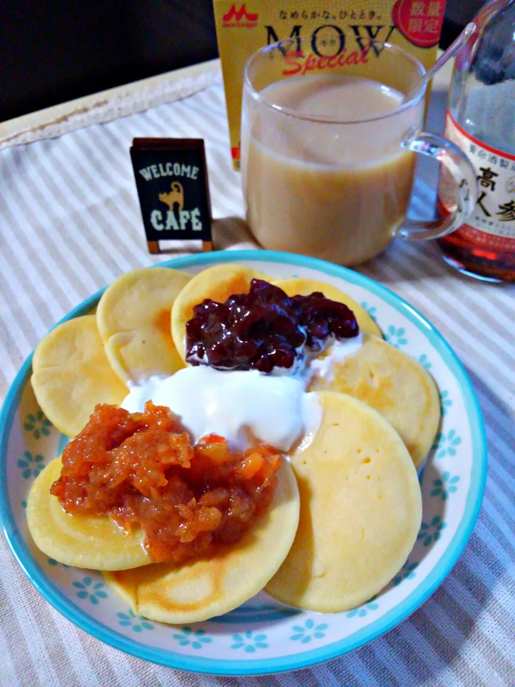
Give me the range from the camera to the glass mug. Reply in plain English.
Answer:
Maybe 373 millimeters.
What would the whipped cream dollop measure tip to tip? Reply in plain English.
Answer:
About 77 millimeters.
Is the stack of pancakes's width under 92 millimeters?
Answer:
no
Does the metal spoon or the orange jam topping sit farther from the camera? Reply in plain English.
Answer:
The metal spoon, I'd say.
